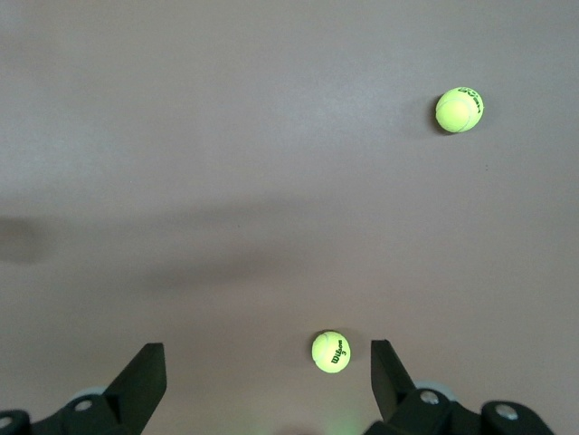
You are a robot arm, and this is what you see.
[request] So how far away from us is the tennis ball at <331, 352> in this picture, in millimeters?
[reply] approx. 600 mm
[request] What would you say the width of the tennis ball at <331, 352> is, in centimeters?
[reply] approx. 6.8 cm
